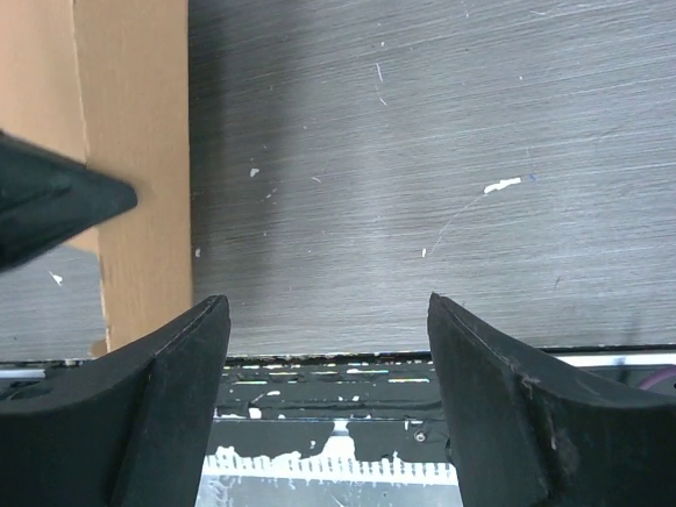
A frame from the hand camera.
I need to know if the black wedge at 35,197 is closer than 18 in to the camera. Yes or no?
Yes.

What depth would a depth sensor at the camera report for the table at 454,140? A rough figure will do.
16 in.

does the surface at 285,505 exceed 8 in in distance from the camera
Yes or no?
Yes.

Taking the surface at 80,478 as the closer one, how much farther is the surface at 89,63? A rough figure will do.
6 in.

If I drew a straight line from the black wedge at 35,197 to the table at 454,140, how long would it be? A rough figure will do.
13 in.

